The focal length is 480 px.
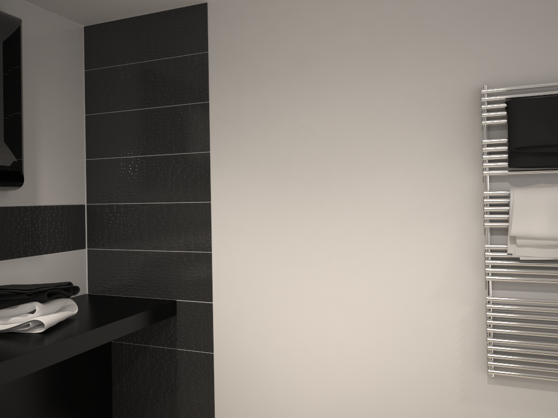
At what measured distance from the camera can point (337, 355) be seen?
95.2 inches

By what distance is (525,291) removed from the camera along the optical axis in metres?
2.10

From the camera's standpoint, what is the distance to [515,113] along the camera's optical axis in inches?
79.1

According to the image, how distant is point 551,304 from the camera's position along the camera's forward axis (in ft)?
6.78

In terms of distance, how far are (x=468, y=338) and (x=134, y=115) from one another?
2171 millimetres

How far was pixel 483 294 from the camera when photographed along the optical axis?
2166mm

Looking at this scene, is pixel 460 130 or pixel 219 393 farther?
pixel 219 393

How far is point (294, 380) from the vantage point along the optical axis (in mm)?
2503

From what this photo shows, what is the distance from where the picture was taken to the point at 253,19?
2596 mm

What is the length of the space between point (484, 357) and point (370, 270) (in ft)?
2.04

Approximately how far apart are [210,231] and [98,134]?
3.21 feet

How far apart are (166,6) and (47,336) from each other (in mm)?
1852

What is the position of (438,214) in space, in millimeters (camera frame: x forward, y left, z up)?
(2237, -741, -100)

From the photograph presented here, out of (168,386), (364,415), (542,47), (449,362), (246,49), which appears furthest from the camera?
(168,386)

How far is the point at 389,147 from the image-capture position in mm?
2322

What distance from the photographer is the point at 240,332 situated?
262 cm

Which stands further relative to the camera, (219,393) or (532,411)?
(219,393)

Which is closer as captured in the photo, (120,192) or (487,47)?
(487,47)

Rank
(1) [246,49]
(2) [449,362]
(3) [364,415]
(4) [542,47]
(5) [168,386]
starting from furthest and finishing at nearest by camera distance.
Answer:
(5) [168,386] → (1) [246,49] → (3) [364,415] → (2) [449,362] → (4) [542,47]

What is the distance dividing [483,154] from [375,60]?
68cm

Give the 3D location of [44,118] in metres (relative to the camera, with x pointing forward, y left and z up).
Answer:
(2.75, 1.33, 0.43)

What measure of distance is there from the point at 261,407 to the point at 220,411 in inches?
10.1

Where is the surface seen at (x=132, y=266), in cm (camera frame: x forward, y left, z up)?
(289, 87, -44)
